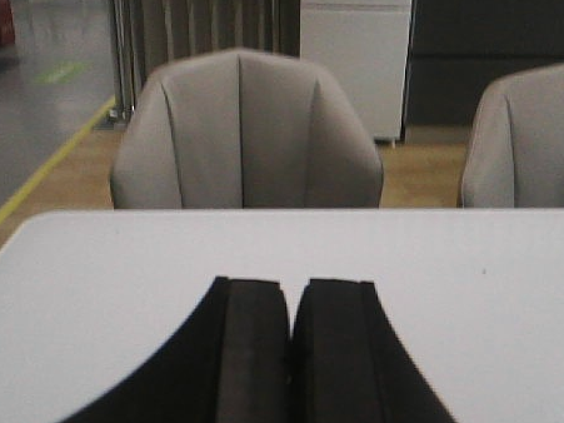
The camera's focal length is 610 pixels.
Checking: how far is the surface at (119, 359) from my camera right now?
about 614 mm
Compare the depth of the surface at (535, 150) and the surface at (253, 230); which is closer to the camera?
the surface at (253, 230)
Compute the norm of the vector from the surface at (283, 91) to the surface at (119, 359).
about 657 mm
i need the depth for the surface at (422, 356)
about 614 mm
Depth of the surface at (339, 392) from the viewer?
about 83 mm
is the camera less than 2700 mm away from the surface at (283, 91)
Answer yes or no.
yes
